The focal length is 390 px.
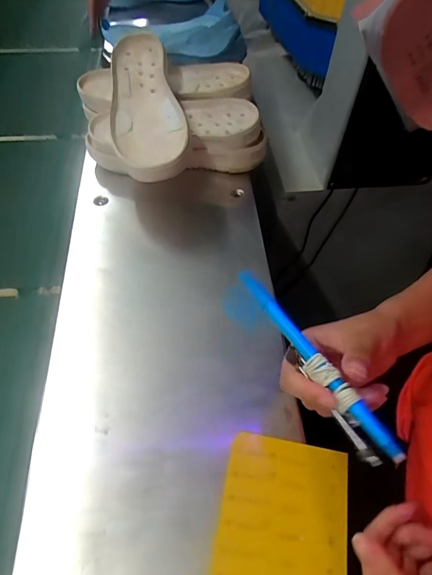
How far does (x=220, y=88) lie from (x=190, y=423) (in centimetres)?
45.5

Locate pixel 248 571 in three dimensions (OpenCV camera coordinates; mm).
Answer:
(24, 209, 287)

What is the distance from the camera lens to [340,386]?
254 mm

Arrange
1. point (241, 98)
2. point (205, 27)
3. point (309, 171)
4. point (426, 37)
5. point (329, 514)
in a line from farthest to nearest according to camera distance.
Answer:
point (309, 171) → point (205, 27) → point (241, 98) → point (426, 37) → point (329, 514)

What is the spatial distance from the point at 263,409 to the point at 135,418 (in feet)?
0.382

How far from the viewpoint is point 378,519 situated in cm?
29.7

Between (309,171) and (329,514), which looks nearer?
(329,514)

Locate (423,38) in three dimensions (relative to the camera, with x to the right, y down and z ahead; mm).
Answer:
(217, -261, 410)

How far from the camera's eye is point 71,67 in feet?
2.596

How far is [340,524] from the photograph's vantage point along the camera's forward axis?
303mm

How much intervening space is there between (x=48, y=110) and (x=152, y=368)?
2.683ft

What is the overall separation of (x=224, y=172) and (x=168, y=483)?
0.390 metres

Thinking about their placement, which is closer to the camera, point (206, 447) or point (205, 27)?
point (206, 447)

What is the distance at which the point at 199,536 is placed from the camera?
11.76 inches

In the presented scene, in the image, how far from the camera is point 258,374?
1.221ft

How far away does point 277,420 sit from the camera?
1.156ft

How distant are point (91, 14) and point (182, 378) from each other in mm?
726

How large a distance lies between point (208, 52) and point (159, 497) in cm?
63.4

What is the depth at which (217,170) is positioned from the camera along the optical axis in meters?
0.541

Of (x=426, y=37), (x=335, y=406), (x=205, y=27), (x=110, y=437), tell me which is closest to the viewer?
(x=335, y=406)

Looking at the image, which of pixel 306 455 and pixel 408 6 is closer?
pixel 306 455

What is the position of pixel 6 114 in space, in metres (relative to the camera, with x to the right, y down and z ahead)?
(-0.499, -0.414, 0.930)

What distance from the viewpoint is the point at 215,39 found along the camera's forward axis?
0.616 meters
